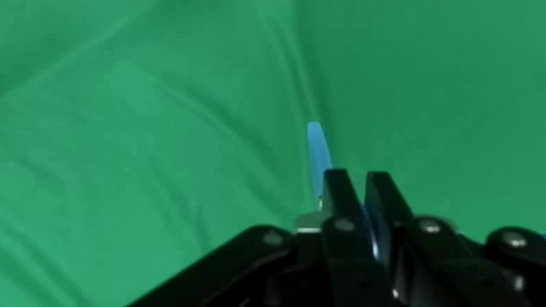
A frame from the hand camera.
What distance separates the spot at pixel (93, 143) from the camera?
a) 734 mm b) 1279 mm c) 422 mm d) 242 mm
c) 422 mm
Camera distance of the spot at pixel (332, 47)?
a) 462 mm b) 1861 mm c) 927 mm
a) 462 mm
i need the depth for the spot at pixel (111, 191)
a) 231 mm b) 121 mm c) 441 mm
c) 441 mm
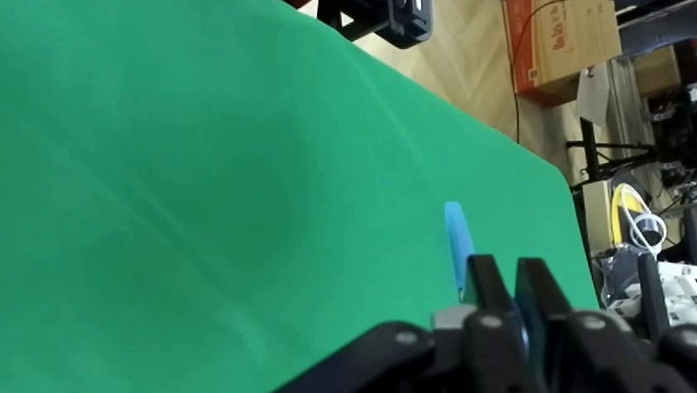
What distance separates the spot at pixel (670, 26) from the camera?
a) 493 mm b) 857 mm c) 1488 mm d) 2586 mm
d) 2586 mm
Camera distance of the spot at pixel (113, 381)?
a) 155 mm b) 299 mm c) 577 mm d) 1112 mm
b) 299 mm
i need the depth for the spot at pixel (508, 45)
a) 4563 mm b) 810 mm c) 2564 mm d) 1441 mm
c) 2564 mm
